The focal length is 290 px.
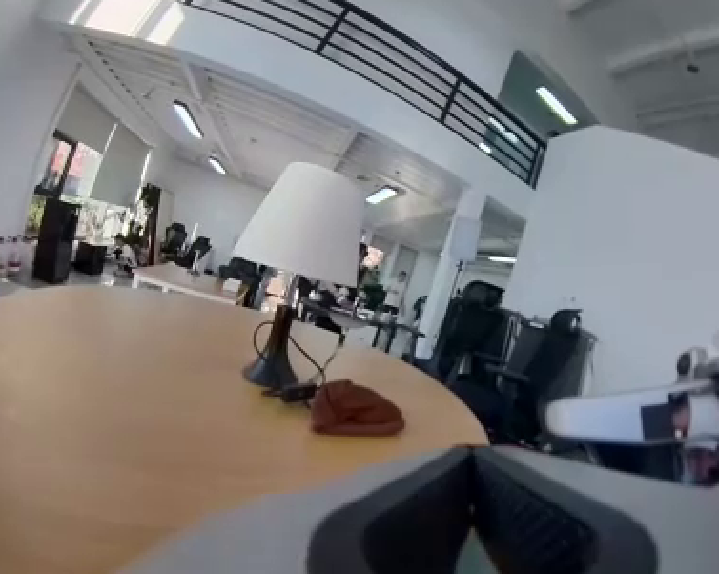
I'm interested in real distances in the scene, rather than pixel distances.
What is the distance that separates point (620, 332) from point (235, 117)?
16.576 feet

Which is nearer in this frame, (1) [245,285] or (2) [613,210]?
(2) [613,210]

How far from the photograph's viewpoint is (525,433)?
125.0cm

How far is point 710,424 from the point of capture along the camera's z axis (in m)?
0.074

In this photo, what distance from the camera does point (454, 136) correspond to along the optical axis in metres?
2.752

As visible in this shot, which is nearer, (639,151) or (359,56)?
(639,151)

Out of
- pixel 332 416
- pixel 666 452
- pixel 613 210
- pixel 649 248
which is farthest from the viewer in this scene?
pixel 613 210

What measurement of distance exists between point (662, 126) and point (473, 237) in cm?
488.7

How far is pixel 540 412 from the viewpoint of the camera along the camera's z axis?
1.202 meters

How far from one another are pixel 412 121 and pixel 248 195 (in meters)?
4.686

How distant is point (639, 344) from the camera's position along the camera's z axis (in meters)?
1.455

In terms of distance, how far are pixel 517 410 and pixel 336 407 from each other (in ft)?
4.213

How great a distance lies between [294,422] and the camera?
38.4 cm

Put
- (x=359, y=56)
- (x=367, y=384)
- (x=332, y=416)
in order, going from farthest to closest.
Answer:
1. (x=359, y=56)
2. (x=367, y=384)
3. (x=332, y=416)

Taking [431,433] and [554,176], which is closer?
[431,433]

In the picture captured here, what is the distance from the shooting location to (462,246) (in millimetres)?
2440

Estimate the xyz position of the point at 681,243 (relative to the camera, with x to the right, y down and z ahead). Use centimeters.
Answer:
(234.9, -40.7, 126.5)

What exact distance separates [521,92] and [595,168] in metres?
2.636

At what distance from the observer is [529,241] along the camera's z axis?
9.688 ft

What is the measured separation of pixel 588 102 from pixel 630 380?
4.315 meters

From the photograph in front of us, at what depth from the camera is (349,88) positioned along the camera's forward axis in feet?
8.237

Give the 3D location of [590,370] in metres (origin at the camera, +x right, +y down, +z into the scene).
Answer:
(1.900, 0.716, 1.822)

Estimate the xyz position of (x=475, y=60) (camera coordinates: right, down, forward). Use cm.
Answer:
(121.2, -288.0, 289.0)
